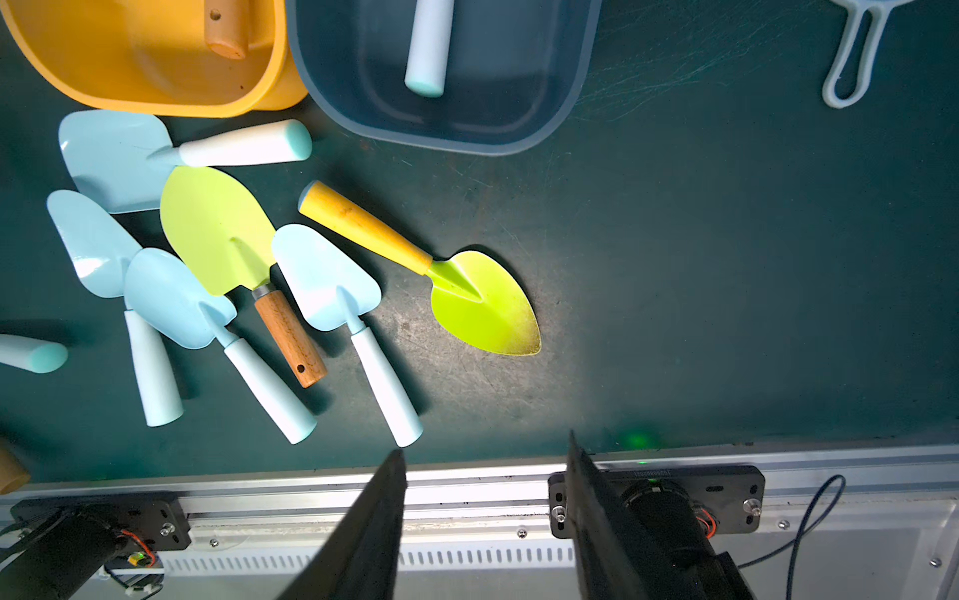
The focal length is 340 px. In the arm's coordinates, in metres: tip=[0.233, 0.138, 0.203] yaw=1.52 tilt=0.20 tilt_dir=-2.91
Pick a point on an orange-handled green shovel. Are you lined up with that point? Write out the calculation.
Orange-handled green shovel: at (477, 298)
Where the gripper would land: (500, 284)
Offset right in the image ≈ -0.018 m
Offset up in the image ≈ -0.012 m
Image right, in the arm's axes = (cos(yaw), sin(yaw)) = (cos(1.52), sin(1.52)) = (0.051, 0.999)
Image up, in the arm's axes = (-sin(yaw), cos(yaw)) = (-0.999, 0.051)
Move = offset right × image right + offset up × image up = -0.018 × (0.051, 0.999) + (-0.012) × (-0.999, 0.051) = (0.011, -0.019) m
Target = tip + move = (0.233, 0.138) + (0.011, -0.019) = (0.244, 0.119) m
Length of the move = √(0.011² + (-0.019)²) = 0.022 m
Lined up (within 0.02 m)? 0.022 ≥ 0.02, so no
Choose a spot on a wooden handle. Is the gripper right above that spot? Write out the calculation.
Wooden handle: at (324, 205)
Where the gripper would land: (500, 284)
Offset right in the image ≈ -0.125 m
Offset up in the image ≈ 0.060 m
Image right, in the arm's axes = (cos(yaw), sin(yaw)) = (cos(1.52), sin(1.52)) = (0.051, 0.999)
Image up, in the arm's axes = (-sin(yaw), cos(yaw)) = (-0.999, 0.051)
Move = offset right × image right + offset up × image up = -0.125 × (0.051, 0.999) + 0.060 × (-0.999, 0.051) = (-0.066, -0.122) m
Target = tip + move = (0.233, 0.138) + (-0.066, -0.122) = (0.167, 0.016) m
Length of the move = √((-0.066)² + (-0.122)²) = 0.139 m
Lined up (within 0.02 m)? 0.139 ≥ 0.02, so no
